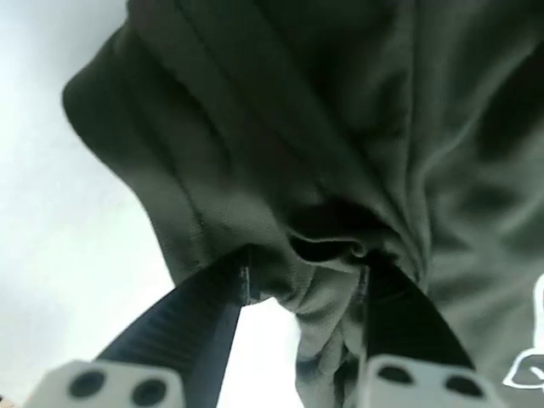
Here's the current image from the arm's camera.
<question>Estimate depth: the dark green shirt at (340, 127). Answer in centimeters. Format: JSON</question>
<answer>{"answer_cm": 11.7}</answer>
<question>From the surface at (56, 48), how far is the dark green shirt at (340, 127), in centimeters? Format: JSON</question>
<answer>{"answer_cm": 9.5}</answer>
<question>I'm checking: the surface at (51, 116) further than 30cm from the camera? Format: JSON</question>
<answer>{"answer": false}</answer>
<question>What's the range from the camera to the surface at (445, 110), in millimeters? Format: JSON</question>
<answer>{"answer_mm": 116}</answer>
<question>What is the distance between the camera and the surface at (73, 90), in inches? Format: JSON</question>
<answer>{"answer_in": 4.4}</answer>
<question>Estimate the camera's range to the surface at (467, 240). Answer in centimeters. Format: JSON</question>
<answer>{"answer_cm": 13.4}</answer>
